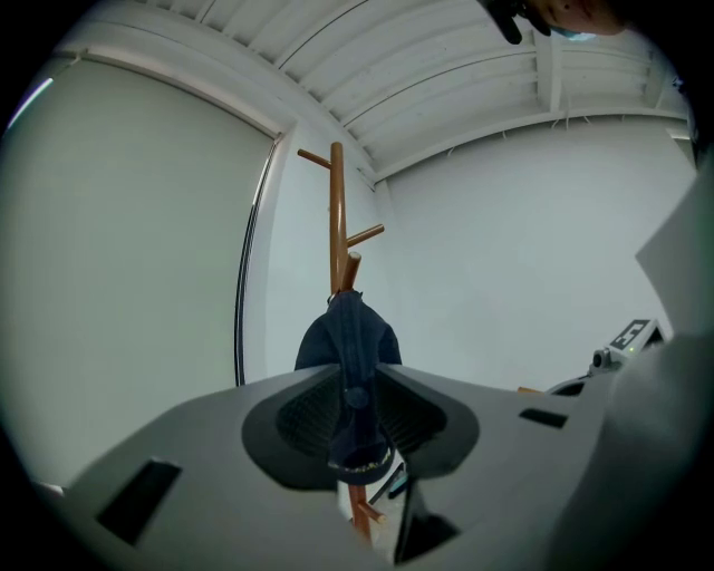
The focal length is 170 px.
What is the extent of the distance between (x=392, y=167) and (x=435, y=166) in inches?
14.31

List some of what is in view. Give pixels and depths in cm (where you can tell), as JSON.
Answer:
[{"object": "rack", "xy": [336, 212], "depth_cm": 27.9}, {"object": "cap", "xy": [348, 334]}]

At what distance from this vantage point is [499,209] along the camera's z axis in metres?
0.886

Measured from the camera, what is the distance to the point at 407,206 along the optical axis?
1255 mm

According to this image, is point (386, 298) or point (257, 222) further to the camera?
point (386, 298)

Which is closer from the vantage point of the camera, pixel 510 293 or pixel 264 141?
pixel 264 141

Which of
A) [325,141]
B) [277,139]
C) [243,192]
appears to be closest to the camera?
[243,192]

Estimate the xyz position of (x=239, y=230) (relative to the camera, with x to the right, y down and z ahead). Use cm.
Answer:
(-50.8, -24.0, 60.9)

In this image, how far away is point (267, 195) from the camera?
63.6 centimetres

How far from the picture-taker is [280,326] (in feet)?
1.664

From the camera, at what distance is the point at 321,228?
75.1 cm

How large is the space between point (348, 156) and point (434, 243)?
0.951 meters

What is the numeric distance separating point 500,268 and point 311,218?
3.726 feet

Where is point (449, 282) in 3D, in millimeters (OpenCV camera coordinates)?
(608, -26, 1052)

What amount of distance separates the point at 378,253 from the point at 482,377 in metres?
1.106

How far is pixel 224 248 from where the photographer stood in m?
0.553

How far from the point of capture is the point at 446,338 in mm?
1019

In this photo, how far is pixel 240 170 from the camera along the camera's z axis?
0.603 metres
